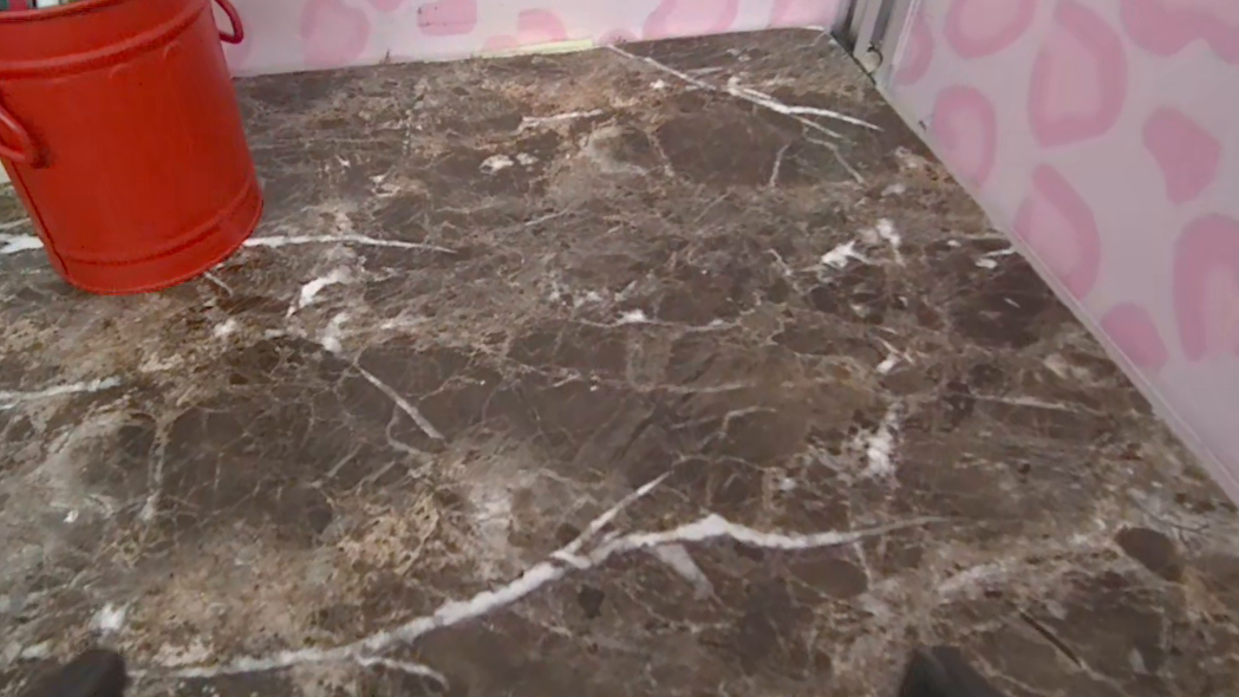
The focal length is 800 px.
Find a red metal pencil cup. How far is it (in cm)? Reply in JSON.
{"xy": [102, 78], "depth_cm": 27.3}
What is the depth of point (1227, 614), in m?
0.231
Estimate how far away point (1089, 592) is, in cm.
23.7
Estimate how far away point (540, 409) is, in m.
0.285
